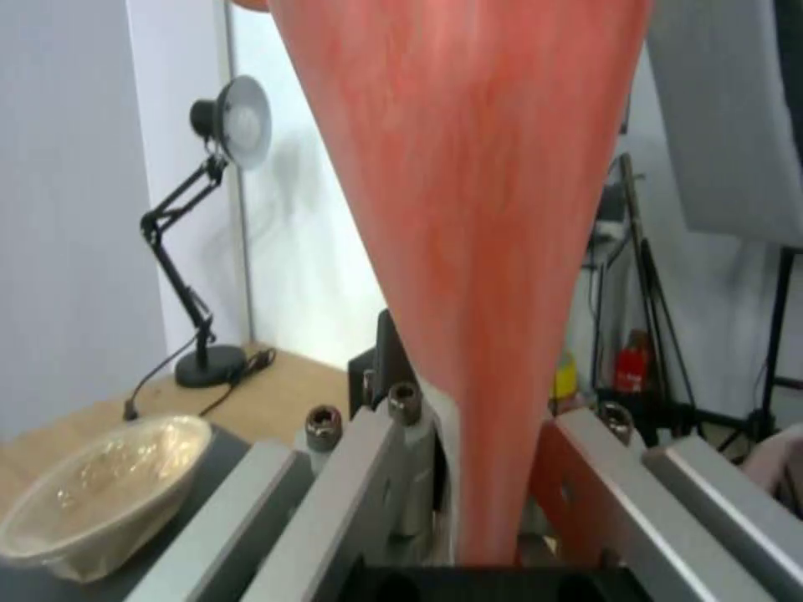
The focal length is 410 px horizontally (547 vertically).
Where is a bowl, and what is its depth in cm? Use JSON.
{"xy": [96, 507], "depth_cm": 48.0}
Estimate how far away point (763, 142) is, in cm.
119.9
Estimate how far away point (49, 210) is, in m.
1.008
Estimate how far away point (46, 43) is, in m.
0.978
